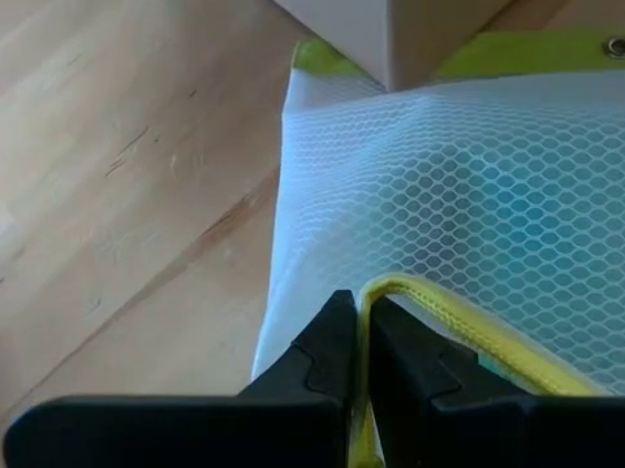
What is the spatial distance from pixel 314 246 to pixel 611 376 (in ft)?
0.40

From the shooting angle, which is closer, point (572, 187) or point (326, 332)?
point (326, 332)

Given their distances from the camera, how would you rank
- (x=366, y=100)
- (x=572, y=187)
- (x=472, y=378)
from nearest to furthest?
1. (x=472, y=378)
2. (x=572, y=187)
3. (x=366, y=100)

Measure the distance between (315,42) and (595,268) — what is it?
0.18 meters

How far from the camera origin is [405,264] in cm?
17.2

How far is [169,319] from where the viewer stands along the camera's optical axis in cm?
21.2

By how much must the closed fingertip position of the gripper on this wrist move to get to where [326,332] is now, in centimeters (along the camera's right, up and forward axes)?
(-0.8, 0.2, -3.0)

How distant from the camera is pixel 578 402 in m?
0.04

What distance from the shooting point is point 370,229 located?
17.8 centimetres

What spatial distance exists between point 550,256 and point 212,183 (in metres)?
0.17

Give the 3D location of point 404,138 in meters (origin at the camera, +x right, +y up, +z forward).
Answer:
(0.041, 0.043, 0.190)

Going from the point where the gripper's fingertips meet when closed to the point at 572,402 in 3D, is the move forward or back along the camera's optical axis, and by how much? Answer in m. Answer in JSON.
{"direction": "back", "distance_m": 0.075}

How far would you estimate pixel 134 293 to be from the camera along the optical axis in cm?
21.9

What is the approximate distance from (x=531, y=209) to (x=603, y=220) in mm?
27

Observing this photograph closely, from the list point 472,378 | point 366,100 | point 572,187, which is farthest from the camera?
point 366,100

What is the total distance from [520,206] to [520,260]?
0.02 meters

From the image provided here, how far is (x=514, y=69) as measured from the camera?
0.21 m

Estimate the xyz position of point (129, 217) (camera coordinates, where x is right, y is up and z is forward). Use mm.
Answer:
(-101, 9, 234)

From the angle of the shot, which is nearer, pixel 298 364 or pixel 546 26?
pixel 298 364

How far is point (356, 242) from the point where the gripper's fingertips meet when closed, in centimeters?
7.1

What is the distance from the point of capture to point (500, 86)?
0.663ft

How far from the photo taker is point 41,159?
0.26 meters

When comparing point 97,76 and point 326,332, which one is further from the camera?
point 97,76

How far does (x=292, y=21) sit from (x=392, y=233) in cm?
15.8

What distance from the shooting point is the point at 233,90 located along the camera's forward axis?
0.811 ft

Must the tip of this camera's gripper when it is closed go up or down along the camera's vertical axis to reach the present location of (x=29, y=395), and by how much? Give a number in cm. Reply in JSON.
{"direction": "down", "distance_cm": 6.2}

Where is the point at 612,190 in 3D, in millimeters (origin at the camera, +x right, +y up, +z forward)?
(121, 18, 168)
